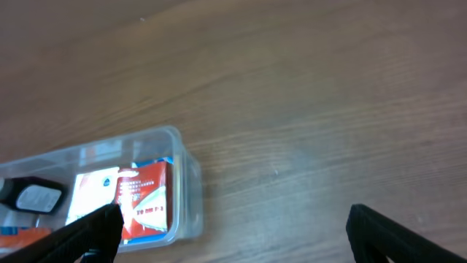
Q: Please report the left/right offset of the bottle from the gripper.
A: Left 30.1 cm.
Q: If I'm looking through this camera, how far away is the bottle?
A: 35.4 cm.
Q: Does the container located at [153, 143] lie closer than 50 cm to the tips of the claw?
A: Yes.
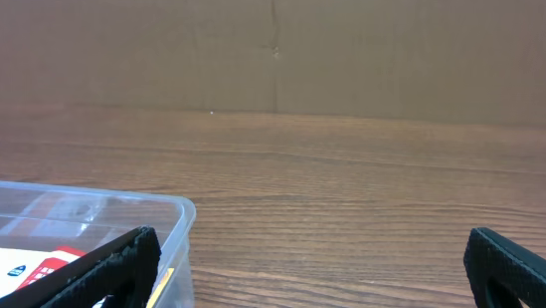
Q: Please report the left/right offset of the container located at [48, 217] from the gripper.
A: Left 22.1 cm.
Q: If I'm looking through this camera, how far away is the container?
A: 27.1 cm.
